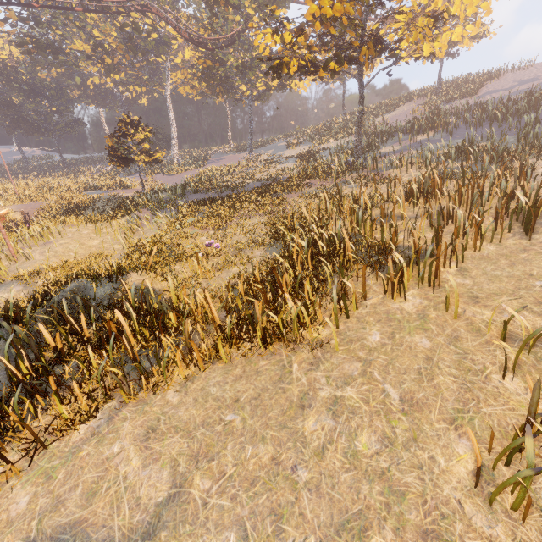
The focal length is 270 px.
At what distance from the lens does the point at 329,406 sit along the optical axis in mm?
4609

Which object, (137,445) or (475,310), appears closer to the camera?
(137,445)

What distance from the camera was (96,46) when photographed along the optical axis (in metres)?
40.8

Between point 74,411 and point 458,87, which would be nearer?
point 74,411

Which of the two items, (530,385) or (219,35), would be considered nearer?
(530,385)

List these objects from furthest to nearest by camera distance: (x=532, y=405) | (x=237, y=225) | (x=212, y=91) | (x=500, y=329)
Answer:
1. (x=212, y=91)
2. (x=237, y=225)
3. (x=500, y=329)
4. (x=532, y=405)

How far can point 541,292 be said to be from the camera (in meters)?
5.79

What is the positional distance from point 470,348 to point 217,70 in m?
40.4

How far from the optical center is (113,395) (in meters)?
5.63

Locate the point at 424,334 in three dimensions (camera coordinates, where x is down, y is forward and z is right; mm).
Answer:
(1299, 5508, 3124)

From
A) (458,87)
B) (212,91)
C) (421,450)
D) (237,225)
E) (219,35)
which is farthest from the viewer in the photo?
(212,91)

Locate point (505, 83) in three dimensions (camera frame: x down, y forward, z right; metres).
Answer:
(-21.38, 30.89, 26.69)

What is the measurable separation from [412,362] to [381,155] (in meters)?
20.4

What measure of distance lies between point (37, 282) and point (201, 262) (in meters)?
8.14

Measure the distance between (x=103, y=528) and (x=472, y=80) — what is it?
49.6 meters

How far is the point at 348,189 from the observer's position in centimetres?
1617

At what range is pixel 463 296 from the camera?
6.21m

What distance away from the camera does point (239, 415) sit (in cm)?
484

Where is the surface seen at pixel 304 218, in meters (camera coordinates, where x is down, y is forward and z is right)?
(-2.48, 12.72, 1.57)

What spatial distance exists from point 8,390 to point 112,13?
1969 inches

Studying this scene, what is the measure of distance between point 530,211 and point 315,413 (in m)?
8.24

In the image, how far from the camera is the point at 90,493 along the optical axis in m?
4.06

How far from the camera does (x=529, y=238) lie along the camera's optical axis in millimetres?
7461
